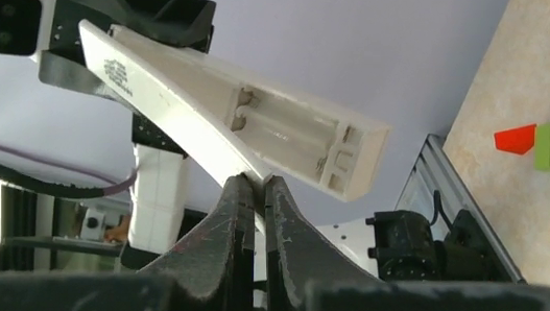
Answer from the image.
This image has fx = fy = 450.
depth of point column 337, row 114 About 16.2 cm.
please estimate depth for the white remote seen at column 247, row 113 18.3 cm, roughly.
Order point column 281, row 154 and point column 468, row 50 by distance to the camera: which is closest? That's point column 281, row 154.
For point column 245, row 24 and point column 111, row 135, whose distance to the camera is larger? I'd go with point column 111, row 135.
Which is the more distant of point column 65, row 132 and point column 161, row 195? Point column 65, row 132 is farther.
Measure the straight-line distance from the white remote seen at column 247, row 113 to point column 111, row 135. 73.1 cm
How far from point column 245, row 24 is point column 161, row 195? About 36.7 cm.
